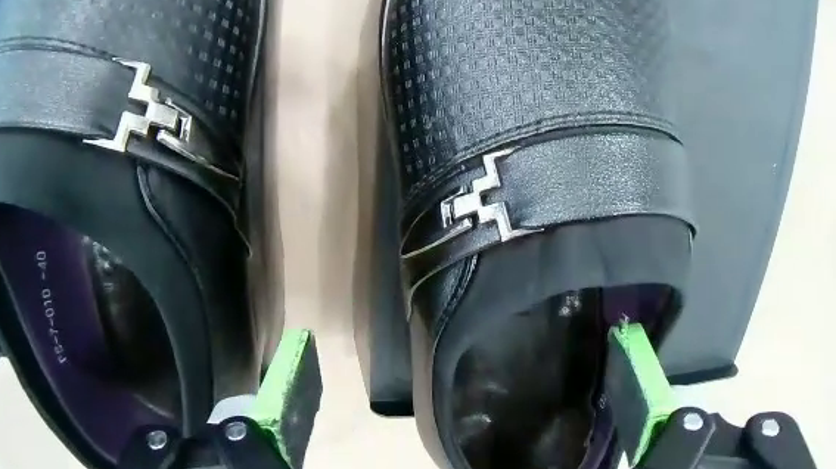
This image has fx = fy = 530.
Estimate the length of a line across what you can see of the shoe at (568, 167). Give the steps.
Actual size: about 8.3 cm
Edges: (400, 185), (686, 156)
Size in the image = sqrt((686 - 400)^2 + (185 - 156)^2) = 287 px
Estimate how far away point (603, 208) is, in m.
0.122
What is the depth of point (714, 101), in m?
0.218
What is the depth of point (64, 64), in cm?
10.1
